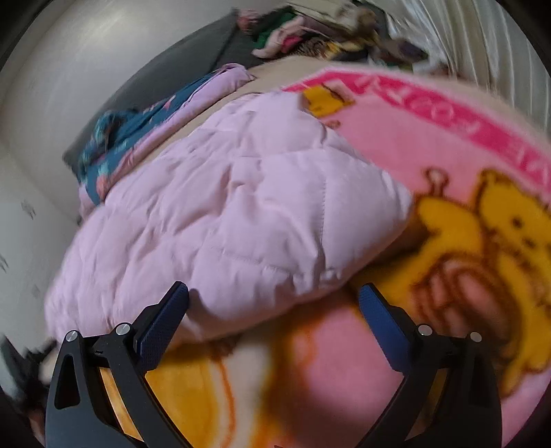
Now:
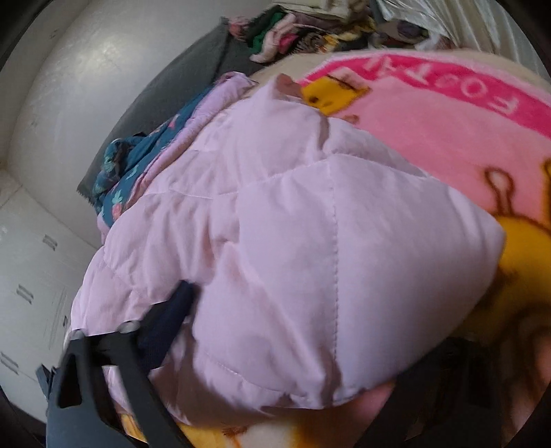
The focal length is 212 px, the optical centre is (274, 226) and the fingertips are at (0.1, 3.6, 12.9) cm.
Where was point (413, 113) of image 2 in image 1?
[385, 126]
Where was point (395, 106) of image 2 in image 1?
[372, 119]
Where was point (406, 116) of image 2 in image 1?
[378, 128]
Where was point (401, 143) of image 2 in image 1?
[369, 147]
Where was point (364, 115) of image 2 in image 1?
[346, 122]
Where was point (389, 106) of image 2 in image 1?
[367, 118]
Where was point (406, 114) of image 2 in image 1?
[379, 126]
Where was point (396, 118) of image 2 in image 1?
[370, 127]
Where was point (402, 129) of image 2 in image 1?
[372, 137]
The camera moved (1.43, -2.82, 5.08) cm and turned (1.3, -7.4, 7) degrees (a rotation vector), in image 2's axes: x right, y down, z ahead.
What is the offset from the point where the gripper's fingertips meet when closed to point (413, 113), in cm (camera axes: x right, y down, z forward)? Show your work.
Same point in image 1: (385, 126)
Lens distortion: too large to triangulate
Depth by eye ≈ 14.5 cm
Right of the camera ≈ 13.0 cm
Down from the camera ≈ -10.5 cm
Offset = (right, down, depth) - fingertips = (13.0, -10.5, 14.5) - (0.1, 3.6, 12.9) = (12.9, -14.1, 1.6) cm
Is that point where the fingertips would close? no
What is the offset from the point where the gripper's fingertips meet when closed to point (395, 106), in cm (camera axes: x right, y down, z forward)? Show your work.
Same point in image 1: (372, 119)
Lens distortion: too large to triangulate
Depth by eye ≈ 16.5 cm
Right of the camera ≈ 12.4 cm
Down from the camera ≈ -12.2 cm
Offset = (right, down, depth) - fingertips = (12.4, -12.2, 16.5) - (0.1, 3.6, 12.9) = (12.3, -15.8, 3.6) cm
Is that point where the fingertips would close? no
